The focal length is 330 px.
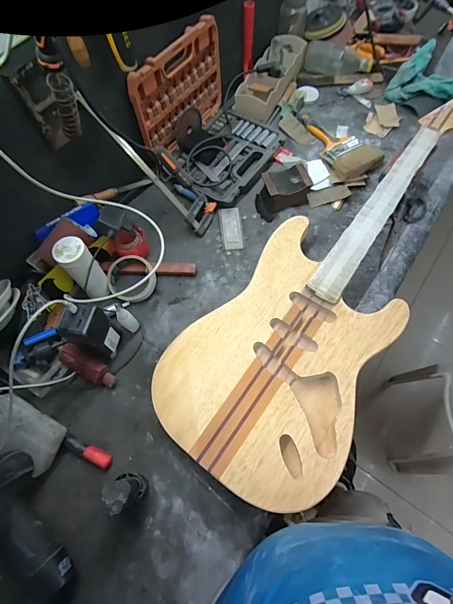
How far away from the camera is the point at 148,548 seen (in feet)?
1.53

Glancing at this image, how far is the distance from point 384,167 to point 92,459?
2.651 feet

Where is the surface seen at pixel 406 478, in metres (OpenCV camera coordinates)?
(0.616, 0.604, 1.120)

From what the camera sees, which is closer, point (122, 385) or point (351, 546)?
point (351, 546)

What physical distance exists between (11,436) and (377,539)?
505 mm

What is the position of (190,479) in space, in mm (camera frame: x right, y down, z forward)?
(-55, 273, 501)

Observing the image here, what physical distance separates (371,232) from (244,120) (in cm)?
43.1

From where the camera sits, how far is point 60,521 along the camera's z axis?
465mm

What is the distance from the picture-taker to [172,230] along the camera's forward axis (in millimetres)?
697

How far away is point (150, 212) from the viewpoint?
701mm

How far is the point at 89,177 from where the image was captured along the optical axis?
611mm

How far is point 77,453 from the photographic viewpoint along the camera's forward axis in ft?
1.66

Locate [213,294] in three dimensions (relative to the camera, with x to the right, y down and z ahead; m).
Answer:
(-0.025, -0.013, 0.629)

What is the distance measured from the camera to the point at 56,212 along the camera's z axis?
59.9 cm

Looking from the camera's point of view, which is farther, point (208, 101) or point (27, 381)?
point (208, 101)

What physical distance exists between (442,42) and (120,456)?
1.32m

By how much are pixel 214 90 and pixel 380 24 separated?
0.54 metres

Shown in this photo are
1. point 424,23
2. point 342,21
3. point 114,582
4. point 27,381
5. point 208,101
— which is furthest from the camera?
point 424,23

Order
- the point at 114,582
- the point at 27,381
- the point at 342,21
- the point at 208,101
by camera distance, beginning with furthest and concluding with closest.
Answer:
1. the point at 342,21
2. the point at 208,101
3. the point at 27,381
4. the point at 114,582

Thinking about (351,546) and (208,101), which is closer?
(351,546)

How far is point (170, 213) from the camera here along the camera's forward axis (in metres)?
0.71

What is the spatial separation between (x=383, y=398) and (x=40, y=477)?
111.6 cm

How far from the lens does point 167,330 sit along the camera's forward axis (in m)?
0.60
